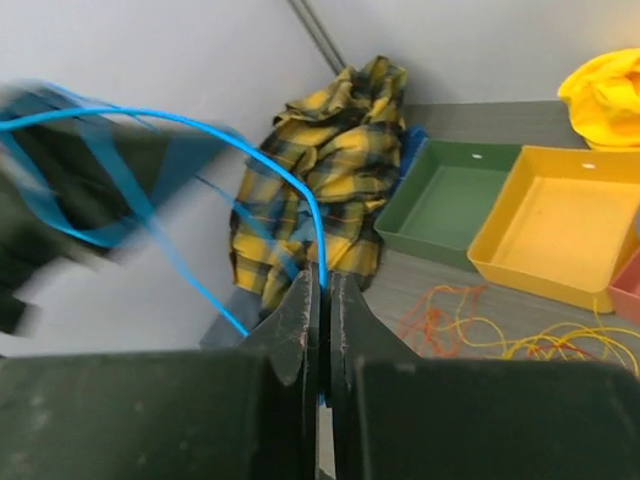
I want to know how far pixel (573, 375) is from the camera. (in centimetres) 3.3 centimeters
I want to know how far the green tray at (453, 207) is from the camera. (in centimetres) 78.5 centimeters
I want to know how far pixel (366, 27) is from the camera. (in centimetres) 92.3 centimeters
I want to know how far pixel (229, 33) is from the camera. (in centimetres) 88.2 centimeters
